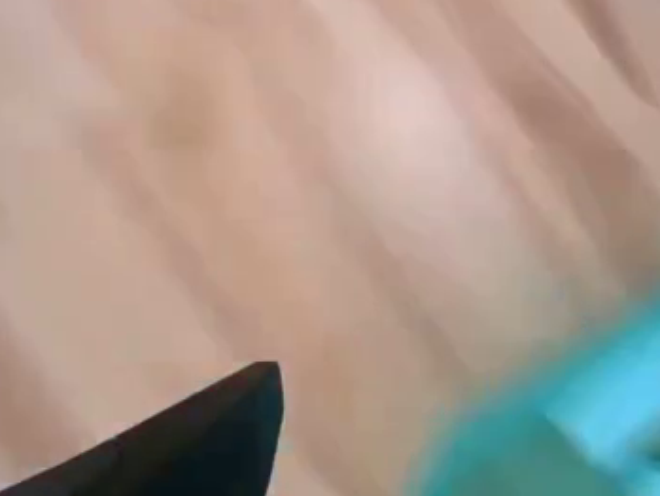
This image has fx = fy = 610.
Q1. Compute the depth of the surface at (191, 42) in camera coordinates. I need it in inches. Leave out the unit.
A1. 10

Q2. Would the surface at (269, 159) be more than 20in from the camera in this shot?
A2. no

Q3. Less than 4.5in from the camera: is that where the surface at (191, 303) is?
A3. no

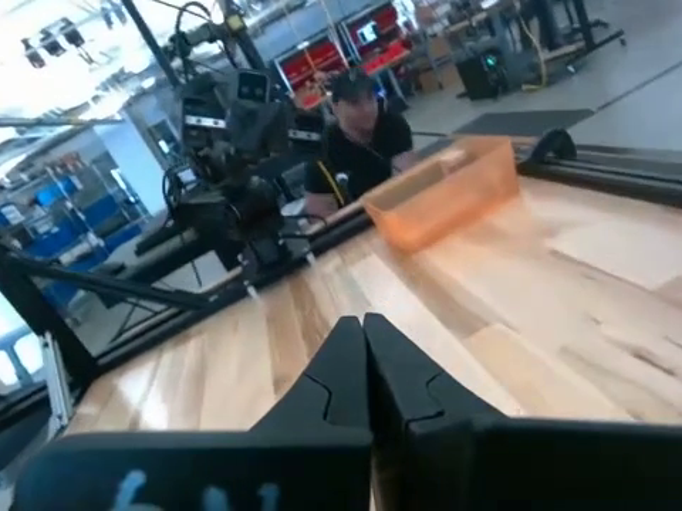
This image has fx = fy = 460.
Q4. Compute the depth of the surface at (260, 151) in camera coordinates. I need it in inches. Leave out the unit.
A4. 22

Q5. Would the surface at (620, 193) be more than 41in from the camera in this shot?
A5. no

Q6. Less than 100in from the camera: is that where the surface at (446, 118) is?
A6. no

